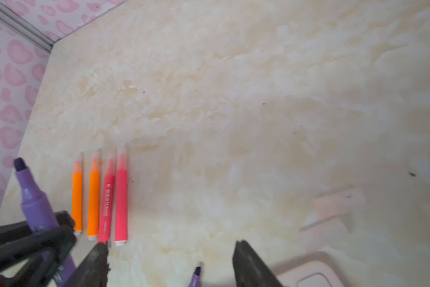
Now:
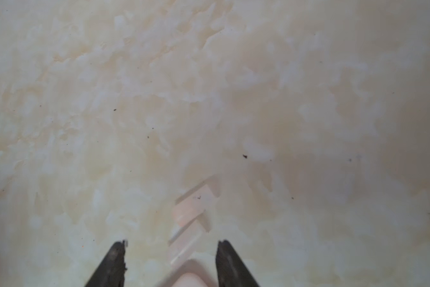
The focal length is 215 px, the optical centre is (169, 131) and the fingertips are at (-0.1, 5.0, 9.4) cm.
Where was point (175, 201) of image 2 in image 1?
[315, 195]
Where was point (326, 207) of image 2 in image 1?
out of view
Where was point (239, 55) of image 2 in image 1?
[424, 73]
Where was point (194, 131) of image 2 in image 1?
[349, 137]
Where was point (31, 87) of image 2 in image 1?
[190, 75]
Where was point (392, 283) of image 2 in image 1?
out of view
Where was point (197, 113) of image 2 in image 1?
[357, 121]
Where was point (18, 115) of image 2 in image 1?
[176, 94]
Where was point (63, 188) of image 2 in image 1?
[204, 156]
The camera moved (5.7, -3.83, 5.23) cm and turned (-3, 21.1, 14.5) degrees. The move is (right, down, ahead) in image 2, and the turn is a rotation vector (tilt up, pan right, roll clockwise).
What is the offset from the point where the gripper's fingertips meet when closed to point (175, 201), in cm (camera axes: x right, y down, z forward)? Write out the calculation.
Match in image 1: (315, 195)
Lens distortion: small
Corrected for the turn = (315, 195) rotated by (3, -21.1, -14.5) degrees = (226, 151)
Parallax in x = 226 - 175 = 51 px
Pixels from centre = 226 - 169 = 57 px
Depth = (focal length * move right - pixels from centre * move ahead) / parallax = (215 * 5.7 - 57 * 5.23) / 51 = (1225.5 - 298.11) / 51 = 927.39 / 51 = 18.2 cm
Right of the camera: about 0.6 cm
Down from the camera: about 5.6 cm
From the fingertips = (right, down, depth) - fingertips = (0.6, 5.6, 18.2) - (-0.1, 5.0, 9.4) = (0.7, 0.6, 8.8) cm
If I closed now, would that point be between the fingertips? no
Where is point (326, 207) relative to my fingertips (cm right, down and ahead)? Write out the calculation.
Match in image 1: out of view, so can't triangulate
Estimated depth: about 15.4 cm
Right of the camera: about 11.3 cm
Down from the camera: about 5.1 cm
From the fingertips = (right, down, depth) - fingertips = (11.3, 5.1, 15.4) - (-0.1, 5.0, 9.4) = (11.4, 0.1, 6.0) cm
If I closed now, would that point be between the fingertips? no
